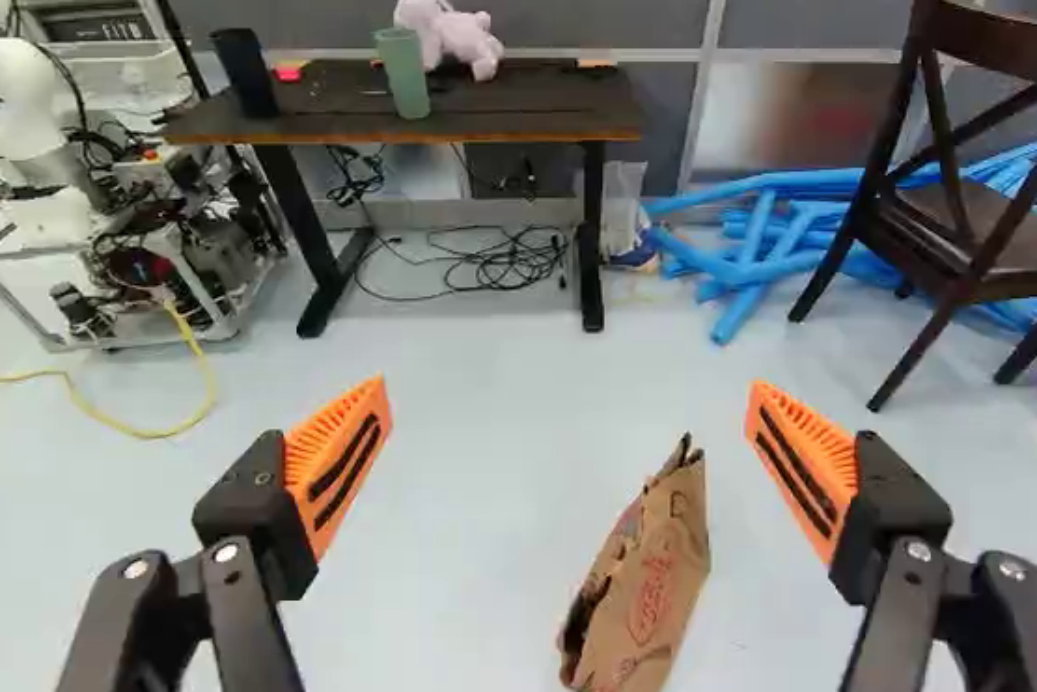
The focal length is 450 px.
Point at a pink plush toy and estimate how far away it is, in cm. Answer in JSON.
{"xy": [450, 32], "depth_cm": 119.1}
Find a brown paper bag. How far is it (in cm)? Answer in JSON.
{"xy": [629, 614], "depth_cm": 65.0}
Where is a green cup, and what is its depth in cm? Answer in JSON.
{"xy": [400, 56], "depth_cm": 90.7}
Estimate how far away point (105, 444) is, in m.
1.079
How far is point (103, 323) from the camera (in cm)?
125.8
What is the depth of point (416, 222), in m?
1.815
